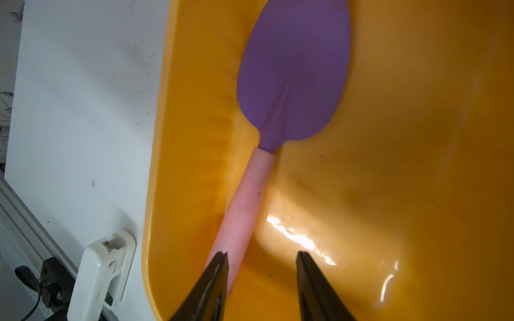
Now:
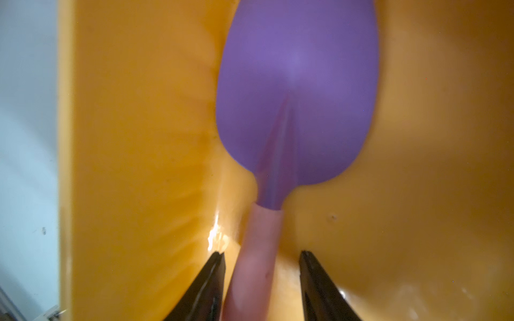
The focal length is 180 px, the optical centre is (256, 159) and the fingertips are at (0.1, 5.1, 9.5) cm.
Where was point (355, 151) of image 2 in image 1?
[329, 116]
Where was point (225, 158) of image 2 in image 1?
[242, 119]
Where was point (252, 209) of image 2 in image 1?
[254, 151]
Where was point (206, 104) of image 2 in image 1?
[232, 73]
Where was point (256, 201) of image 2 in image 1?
[257, 146]
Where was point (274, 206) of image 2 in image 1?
[269, 150]
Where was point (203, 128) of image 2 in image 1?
[229, 91]
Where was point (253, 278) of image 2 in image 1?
[248, 193]
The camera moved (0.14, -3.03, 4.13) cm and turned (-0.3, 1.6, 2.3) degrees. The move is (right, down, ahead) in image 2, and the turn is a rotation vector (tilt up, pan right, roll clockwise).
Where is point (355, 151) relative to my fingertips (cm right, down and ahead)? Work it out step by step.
Match in image 1: (329, 116)
Lens distortion: small, but non-square pixels can throw off triangulation
Depth by eye: about 7.8 cm
Right of the camera = (x - centre x) * depth / focal length = (355 - 256) * 7.8 / 180 = 4.3 cm
Down from the camera = (y - centre y) * depth / focal length = (151 - 159) * 7.8 / 180 = -0.3 cm
Offset = (right, down, depth) - fingertips = (4.3, -0.3, 7.8) - (0.1, 5.1, 9.5) = (4.2, -5.4, -1.7) cm
Would closing now pinch that exact spot? no
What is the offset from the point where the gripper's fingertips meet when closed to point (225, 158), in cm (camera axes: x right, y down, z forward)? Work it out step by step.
Match in image 1: (242, 119)
Lens distortion: small
With the camera's turn undone = (242, 119) rotated by (0.3, -1.6, -2.3) degrees = (235, 119)
Parallax in y = 119 - 158 = -39 px
Pixels from centre = 119 - 159 = -40 px
Depth = (focal length * move down - pixels from centre * move ahead) / parallax = (180 * (-3.03) - (-40) * 4.13) / (-39) = (-545.4 - (-165.2)) / (-39) = -380.2 / (-39) = 9.7 cm
Right of the camera = (x - centre x) * depth / focal length = (225 - 256) * 9.7 / 180 = -1.7 cm
Down from the camera = (y - centre y) * depth / focal length = (158 - 159) * 9.7 / 180 = -0.1 cm
Offset = (right, down, depth) - fingertips = (-1.7, -0.1, 9.7) - (0.1, 5.1, 9.5) = (-1.8, -5.2, 0.2) cm
Would closing now pinch that exact spot? no
